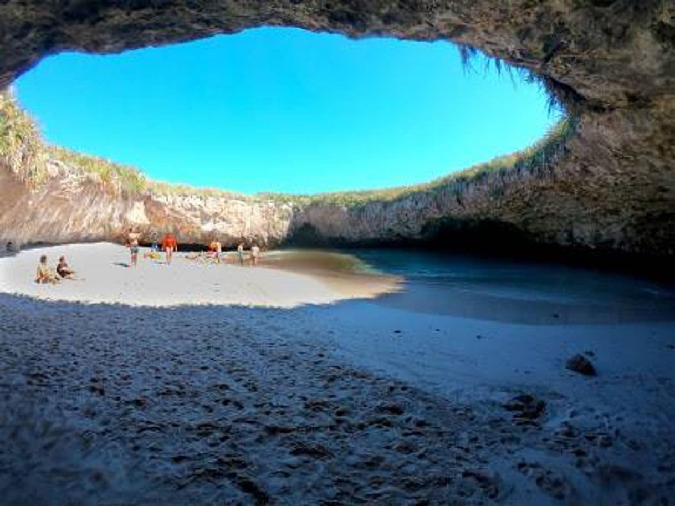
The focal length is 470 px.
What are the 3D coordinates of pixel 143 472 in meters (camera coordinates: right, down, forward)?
(-1.32, 1.49, 3.22)

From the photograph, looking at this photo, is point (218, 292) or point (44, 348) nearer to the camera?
point (44, 348)

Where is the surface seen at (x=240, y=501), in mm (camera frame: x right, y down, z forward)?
(-608, 1560, 2975)

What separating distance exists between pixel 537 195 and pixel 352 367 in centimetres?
1251

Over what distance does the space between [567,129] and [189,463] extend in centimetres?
1195

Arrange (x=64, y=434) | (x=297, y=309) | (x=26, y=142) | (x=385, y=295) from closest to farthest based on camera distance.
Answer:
(x=64, y=434) < (x=297, y=309) < (x=385, y=295) < (x=26, y=142)

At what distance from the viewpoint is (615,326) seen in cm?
845

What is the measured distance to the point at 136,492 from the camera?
3004mm

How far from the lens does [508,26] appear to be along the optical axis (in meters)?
6.12

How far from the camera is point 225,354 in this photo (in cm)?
622

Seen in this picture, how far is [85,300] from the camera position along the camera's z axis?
10.6 m

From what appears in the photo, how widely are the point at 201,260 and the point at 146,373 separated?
18443 millimetres

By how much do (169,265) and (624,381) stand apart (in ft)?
57.9

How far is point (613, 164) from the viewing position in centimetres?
1132

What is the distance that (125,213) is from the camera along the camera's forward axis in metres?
24.7

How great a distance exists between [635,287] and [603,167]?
418cm

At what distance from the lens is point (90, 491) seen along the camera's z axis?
3.00 metres

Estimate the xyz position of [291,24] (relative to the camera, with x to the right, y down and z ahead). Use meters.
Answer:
(-0.66, -3.24, 6.71)

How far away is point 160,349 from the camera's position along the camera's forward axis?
20.6 feet

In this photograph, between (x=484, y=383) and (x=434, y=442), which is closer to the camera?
(x=434, y=442)

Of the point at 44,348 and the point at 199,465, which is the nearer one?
the point at 199,465

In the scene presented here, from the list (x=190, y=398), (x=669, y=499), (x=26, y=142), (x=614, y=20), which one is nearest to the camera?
(x=669, y=499)

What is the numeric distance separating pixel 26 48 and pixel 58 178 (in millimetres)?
14934
